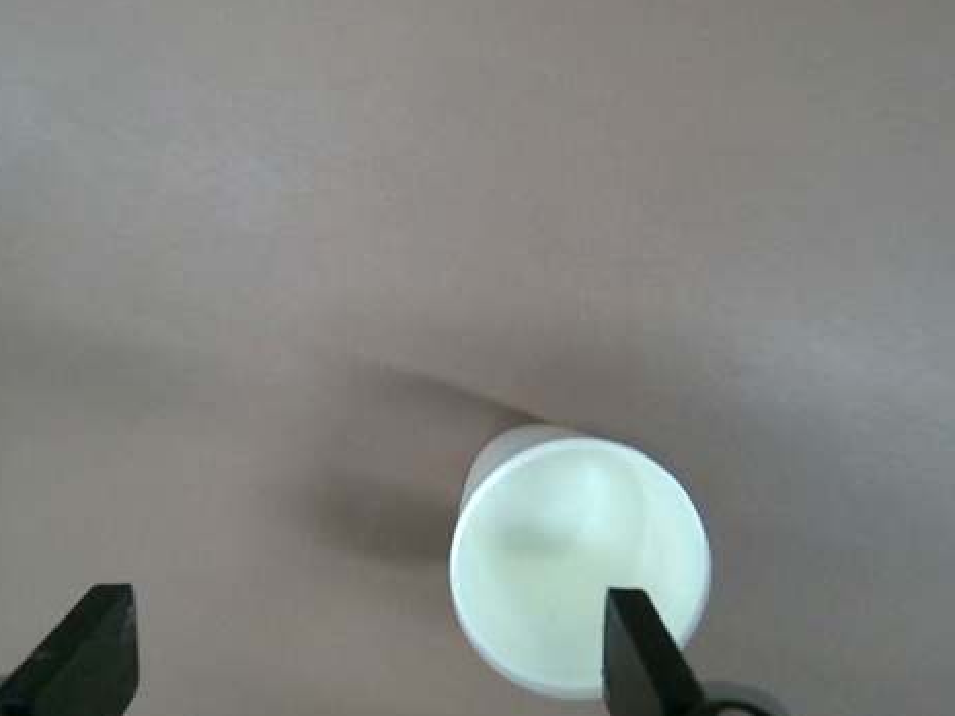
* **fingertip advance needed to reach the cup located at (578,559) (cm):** 11
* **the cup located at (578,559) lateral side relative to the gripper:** right
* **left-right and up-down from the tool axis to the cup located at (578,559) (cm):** right 7 / down 3
